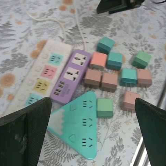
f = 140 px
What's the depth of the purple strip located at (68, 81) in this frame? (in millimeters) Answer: It's roughly 348 mm from the lens.
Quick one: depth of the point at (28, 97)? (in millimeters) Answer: Approximately 331 mm.
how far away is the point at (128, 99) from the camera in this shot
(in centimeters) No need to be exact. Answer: It's about 33 cm away.
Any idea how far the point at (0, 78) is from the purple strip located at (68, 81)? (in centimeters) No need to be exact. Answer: That's roughly 19 cm.
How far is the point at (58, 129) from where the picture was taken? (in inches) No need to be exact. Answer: Roughly 11 in from the viewpoint.
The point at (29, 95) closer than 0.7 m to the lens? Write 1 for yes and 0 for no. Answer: 1
